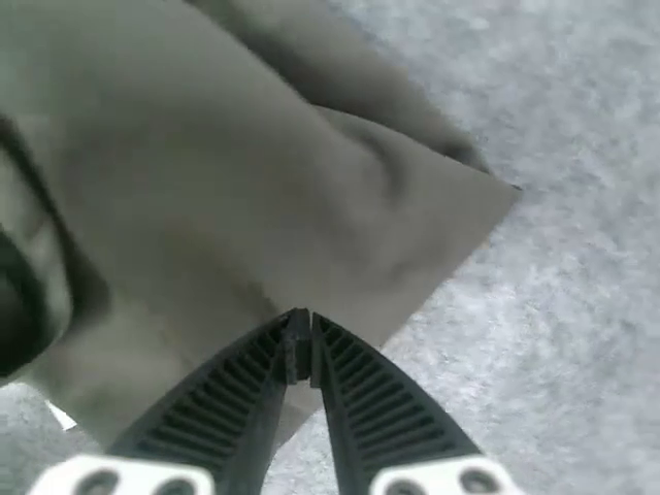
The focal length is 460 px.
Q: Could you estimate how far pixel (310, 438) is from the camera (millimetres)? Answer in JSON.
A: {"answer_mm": 198}
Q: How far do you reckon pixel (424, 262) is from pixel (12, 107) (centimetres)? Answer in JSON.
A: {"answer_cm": 12.6}
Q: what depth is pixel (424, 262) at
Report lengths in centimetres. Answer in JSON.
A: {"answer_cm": 16.3}
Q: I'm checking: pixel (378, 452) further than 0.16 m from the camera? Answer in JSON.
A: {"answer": false}
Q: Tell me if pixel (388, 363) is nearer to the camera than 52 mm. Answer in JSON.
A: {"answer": false}
